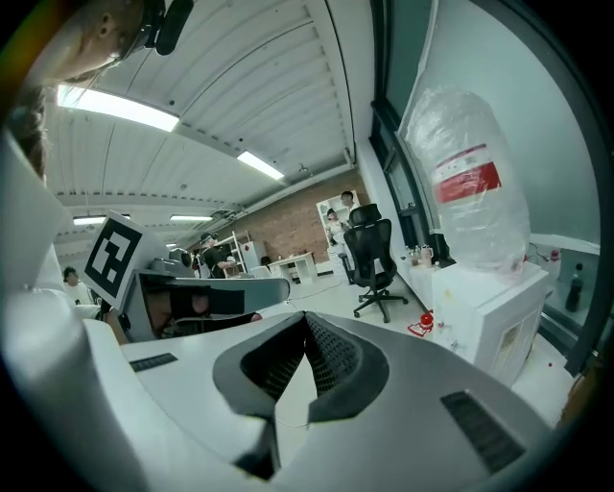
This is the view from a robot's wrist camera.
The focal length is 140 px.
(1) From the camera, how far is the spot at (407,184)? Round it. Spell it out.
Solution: One hundred seventy centimetres
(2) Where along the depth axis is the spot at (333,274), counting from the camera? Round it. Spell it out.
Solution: Three hundred seventy-nine centimetres
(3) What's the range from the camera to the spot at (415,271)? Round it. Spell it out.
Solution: One hundred forty-three centimetres
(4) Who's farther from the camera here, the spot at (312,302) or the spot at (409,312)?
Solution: The spot at (312,302)
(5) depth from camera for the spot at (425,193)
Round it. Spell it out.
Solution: One hundred thirty-one centimetres
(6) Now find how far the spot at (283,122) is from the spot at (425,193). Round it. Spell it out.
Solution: Two hundred fifteen centimetres
